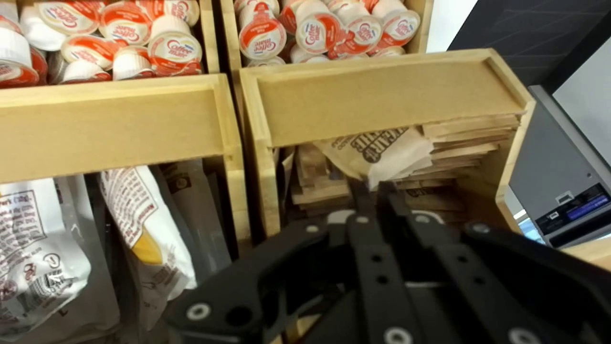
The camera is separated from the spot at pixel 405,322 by 7.2cm.
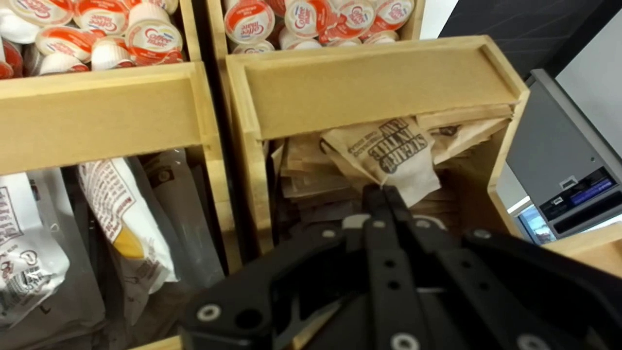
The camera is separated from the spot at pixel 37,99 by 16.4cm.
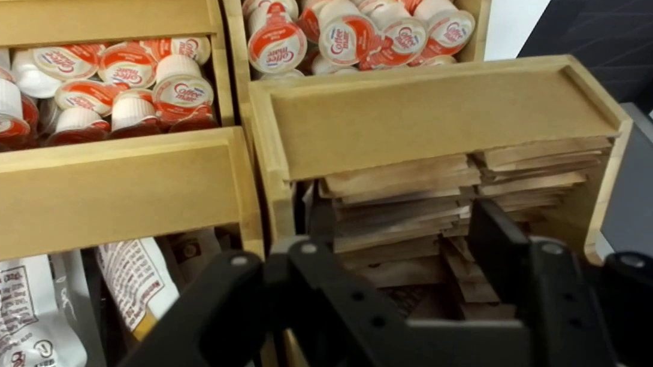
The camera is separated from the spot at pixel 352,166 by 16.5cm.
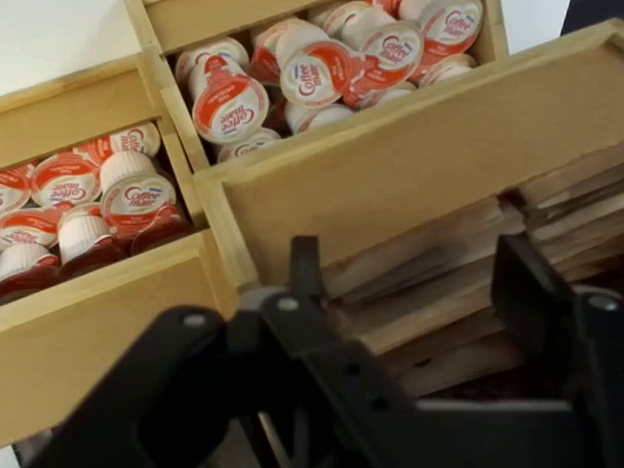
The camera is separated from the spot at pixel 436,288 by 20.1cm.
